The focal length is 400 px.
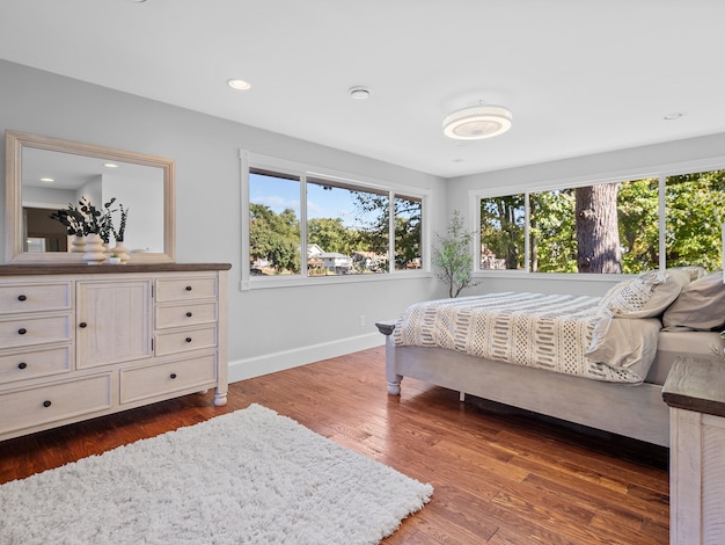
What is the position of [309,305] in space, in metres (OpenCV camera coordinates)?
(-0.56, 0.35, 4.24)

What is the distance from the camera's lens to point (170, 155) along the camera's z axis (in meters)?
3.20

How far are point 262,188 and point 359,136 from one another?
3.61 ft

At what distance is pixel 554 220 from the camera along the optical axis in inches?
203

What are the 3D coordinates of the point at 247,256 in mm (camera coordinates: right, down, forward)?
(-1065, -144, 3685)

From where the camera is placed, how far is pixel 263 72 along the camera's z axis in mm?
2662

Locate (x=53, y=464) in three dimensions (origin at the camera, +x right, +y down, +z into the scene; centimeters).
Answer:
(-167, 104, 216)

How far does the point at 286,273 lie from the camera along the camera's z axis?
13.4 ft

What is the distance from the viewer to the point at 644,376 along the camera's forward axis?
2038 mm

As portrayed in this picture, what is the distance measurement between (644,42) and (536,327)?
176 centimetres

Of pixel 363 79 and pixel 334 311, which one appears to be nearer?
pixel 363 79

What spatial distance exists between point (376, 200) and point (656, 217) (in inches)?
125

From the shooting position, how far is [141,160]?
3026 mm

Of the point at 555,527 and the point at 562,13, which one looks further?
the point at 562,13

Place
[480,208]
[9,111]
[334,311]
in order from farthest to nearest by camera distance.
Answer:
[480,208]
[334,311]
[9,111]

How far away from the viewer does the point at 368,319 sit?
4.91m

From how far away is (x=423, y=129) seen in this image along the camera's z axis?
3.81 m

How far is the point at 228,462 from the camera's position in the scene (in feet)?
6.99

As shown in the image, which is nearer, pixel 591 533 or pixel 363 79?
pixel 591 533

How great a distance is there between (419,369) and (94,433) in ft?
7.35

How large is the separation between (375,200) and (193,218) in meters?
2.44

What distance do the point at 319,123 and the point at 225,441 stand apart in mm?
2699

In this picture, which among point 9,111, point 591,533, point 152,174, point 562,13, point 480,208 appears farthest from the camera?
point 480,208
